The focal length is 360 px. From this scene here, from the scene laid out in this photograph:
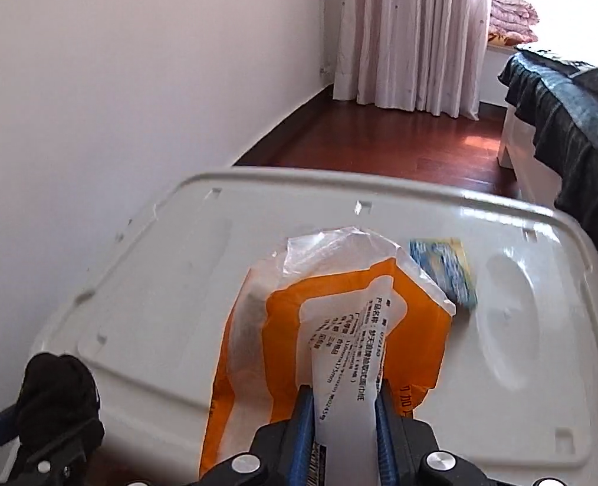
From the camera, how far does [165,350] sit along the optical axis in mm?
316

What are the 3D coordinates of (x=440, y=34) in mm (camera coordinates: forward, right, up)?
(1539, 665, 1104)

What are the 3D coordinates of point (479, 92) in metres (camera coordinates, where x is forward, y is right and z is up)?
(1.757, 0.974, 0.901)

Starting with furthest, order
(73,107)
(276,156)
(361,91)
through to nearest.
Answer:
(361,91), (276,156), (73,107)

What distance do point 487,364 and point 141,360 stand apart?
316 millimetres

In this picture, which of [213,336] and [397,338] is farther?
[213,336]

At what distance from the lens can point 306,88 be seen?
5.770ft

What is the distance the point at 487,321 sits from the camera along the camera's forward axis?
30.9 cm

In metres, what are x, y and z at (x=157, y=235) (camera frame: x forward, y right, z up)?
(0.470, -0.192, 0.016)

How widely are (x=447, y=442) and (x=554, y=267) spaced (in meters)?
0.266

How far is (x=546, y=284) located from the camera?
1.103 ft

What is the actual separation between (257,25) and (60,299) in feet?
3.608

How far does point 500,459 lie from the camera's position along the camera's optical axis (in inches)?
7.88

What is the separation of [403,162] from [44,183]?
123.2 centimetres

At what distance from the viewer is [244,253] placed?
0.420m

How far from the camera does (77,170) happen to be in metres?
0.642

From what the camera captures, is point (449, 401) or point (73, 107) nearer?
point (449, 401)

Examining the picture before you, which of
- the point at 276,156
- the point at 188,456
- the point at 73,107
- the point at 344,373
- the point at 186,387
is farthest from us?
the point at 276,156

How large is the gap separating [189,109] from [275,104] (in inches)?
23.30

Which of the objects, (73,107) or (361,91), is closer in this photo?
(73,107)

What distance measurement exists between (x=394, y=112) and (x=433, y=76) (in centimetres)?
30.4

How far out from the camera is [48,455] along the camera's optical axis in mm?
120

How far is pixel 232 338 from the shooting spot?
0.117 meters
